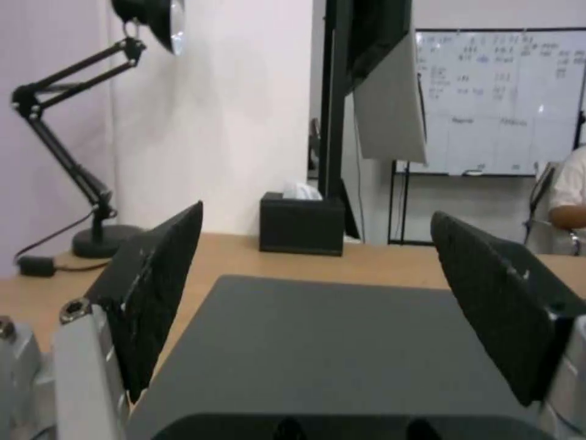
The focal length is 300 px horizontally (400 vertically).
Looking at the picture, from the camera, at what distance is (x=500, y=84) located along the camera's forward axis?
2.661 metres

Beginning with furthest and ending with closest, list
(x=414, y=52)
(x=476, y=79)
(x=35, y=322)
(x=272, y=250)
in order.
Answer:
(x=476, y=79) > (x=414, y=52) > (x=272, y=250) > (x=35, y=322)

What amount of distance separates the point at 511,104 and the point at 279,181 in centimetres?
286.1

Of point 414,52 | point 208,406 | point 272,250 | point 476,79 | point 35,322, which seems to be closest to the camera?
point 208,406

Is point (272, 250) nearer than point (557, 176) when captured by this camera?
Yes

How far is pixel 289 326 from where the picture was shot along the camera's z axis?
433 millimetres

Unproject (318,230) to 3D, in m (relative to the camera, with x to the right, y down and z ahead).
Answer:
(0.065, 0.014, 0.700)

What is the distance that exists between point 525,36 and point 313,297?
3.171 meters

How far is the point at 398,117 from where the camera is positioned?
177.2cm

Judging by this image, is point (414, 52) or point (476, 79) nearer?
point (414, 52)

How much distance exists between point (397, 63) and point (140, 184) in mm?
1424

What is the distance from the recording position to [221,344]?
0.382 m

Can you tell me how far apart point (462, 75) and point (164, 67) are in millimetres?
2744

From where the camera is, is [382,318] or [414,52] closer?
[382,318]

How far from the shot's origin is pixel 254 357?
364 mm

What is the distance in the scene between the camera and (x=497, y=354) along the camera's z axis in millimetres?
92

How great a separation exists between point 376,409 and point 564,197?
2.100m

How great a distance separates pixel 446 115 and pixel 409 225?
2.837ft

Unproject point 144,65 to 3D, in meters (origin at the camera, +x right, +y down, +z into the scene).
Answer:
(-0.392, -0.313, 0.787)

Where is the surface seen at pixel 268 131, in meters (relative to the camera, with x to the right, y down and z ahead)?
(-0.061, -0.183, 0.802)

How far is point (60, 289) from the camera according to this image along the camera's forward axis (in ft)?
1.621

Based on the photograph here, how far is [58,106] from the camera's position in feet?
2.501

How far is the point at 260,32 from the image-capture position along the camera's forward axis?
767 millimetres
